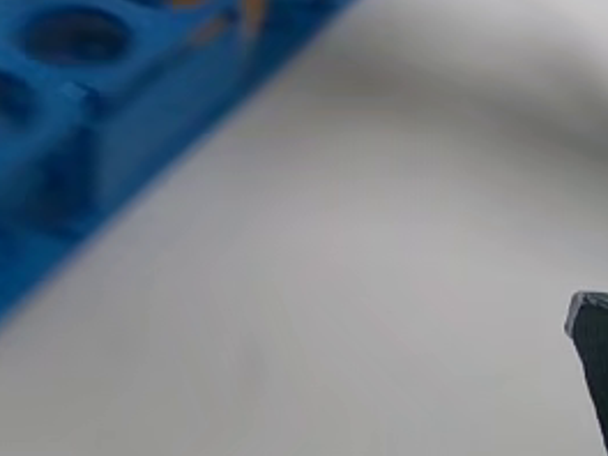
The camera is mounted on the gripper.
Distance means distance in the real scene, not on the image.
> how far apart the spot at pixel x=40, y=358 and the spot at pixel x=224, y=199
2.9 inches
> What's the range from the camera to the spot at pixel x=224, y=199?
9.8 inches
> Work out how far the spot at pixel x=480, y=120 is from the camera's viewpoint.
11.6 inches
> If you measured straight from the spot at pixel x=139, y=28 to the spot at pixel x=480, y=120 with a ruler, what would you get?
4.8 inches
> What is the distance between the camera and the spot at pixel x=67, y=293?
8.5 inches
> What's the camera-distance offset of the spot at pixel x=570, y=63 beyond the spot at pixel x=40, y=358?
5.1 inches
